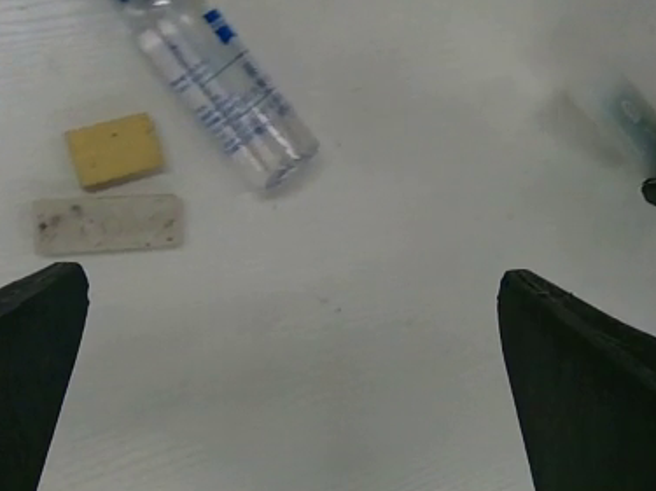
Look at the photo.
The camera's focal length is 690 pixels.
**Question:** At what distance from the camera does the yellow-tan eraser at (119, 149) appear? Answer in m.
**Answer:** Somewhere near 0.260 meters.

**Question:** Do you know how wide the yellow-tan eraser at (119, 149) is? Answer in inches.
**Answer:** 1.3 inches or so.

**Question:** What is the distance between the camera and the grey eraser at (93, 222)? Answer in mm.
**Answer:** Estimated at 259 millimeters.

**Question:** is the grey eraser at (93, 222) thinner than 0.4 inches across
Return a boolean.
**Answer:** false

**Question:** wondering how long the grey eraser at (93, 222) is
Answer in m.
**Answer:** I'd put the grey eraser at (93, 222) at 0.056 meters.

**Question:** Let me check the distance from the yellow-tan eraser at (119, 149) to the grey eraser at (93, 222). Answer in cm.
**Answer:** It comes to 3.0 centimeters.

